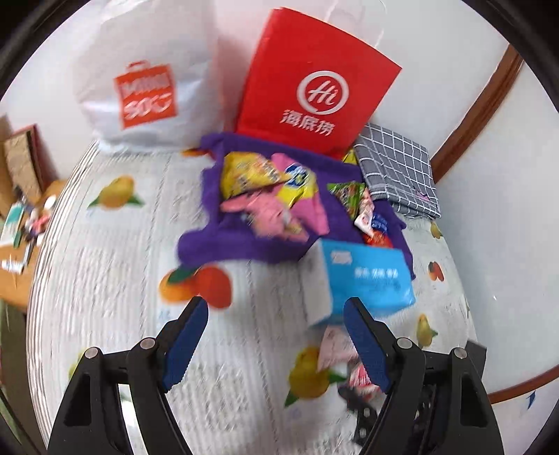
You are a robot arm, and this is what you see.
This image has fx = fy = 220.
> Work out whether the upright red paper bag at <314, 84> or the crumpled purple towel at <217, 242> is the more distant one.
upright red paper bag
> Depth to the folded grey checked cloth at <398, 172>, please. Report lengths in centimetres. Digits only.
44.9
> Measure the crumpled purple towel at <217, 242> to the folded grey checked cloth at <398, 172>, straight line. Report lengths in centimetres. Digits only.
46.6
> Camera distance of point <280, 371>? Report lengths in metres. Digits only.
0.202
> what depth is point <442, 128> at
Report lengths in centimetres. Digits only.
47.2
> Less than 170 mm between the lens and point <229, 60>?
Nope
